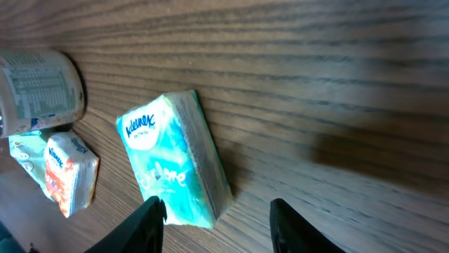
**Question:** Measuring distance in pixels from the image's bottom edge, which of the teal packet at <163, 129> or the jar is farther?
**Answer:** the jar

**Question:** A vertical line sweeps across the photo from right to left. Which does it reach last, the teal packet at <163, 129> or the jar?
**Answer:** the jar

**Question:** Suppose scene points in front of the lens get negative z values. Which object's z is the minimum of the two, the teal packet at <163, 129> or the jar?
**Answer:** the jar

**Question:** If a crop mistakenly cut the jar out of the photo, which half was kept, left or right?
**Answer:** right

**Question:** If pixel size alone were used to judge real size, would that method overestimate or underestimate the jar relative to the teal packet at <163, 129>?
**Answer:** underestimate

